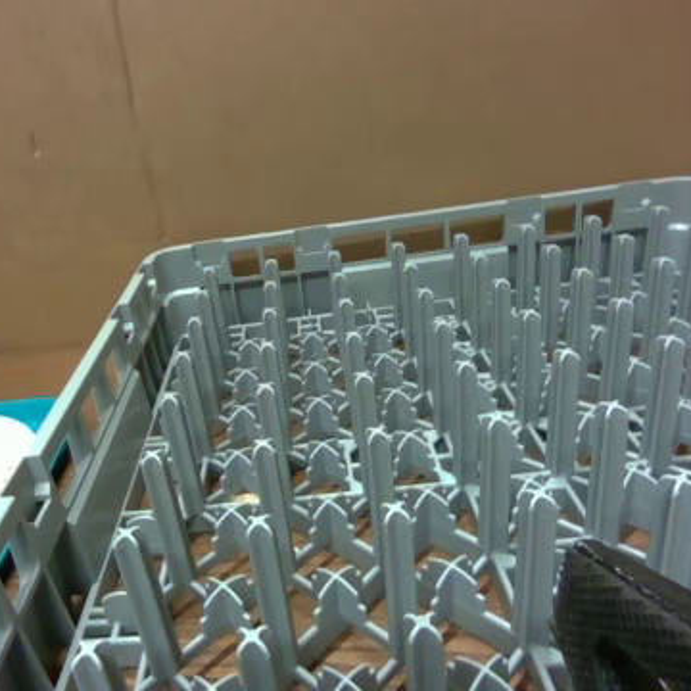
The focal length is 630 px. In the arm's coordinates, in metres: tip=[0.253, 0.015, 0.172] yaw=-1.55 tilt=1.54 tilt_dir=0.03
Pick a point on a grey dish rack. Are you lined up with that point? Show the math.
Grey dish rack: pixel (394, 400)
Where the gripper would land if lowered vertically: below the image
Offset right in the image ~ 0.066 m
Offset up in the image ~ 0.295 m
Image right, in the arm's axes = (cos(yaw), sin(yaw)) = (cos(-1.55), sin(-1.55)) = (0.021, -1.000)
Image up, in the arm's axes = (-sin(yaw), cos(yaw)) = (1.000, 0.021)
Move = offset right * image right + offset up * image up = 0.066 * (0.021, -1.000) + 0.295 * (1.000, 0.021) = (0.296, -0.060) m
Goal = tip + move = (0.253, 0.015) + (0.296, -0.060) = (0.549, -0.045) m
Distance to move = sqrt(0.296**2 + (-0.060)**2) = 0.302 m
Lined up (within 0.02 m)? 0.302 >= 0.02, so no
